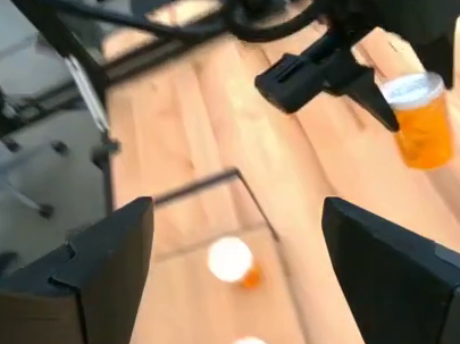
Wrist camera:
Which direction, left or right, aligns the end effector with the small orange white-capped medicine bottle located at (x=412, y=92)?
The answer is right.
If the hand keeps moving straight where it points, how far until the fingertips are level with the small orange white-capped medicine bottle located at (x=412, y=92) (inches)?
About 6 inches.
